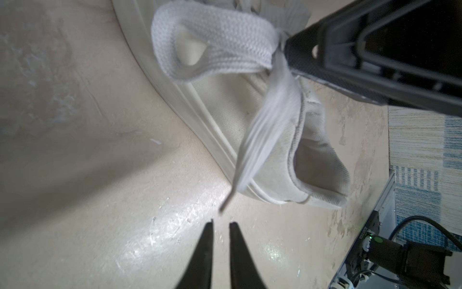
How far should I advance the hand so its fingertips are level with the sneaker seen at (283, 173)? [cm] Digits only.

2.8

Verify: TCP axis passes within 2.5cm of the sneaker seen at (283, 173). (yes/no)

No.

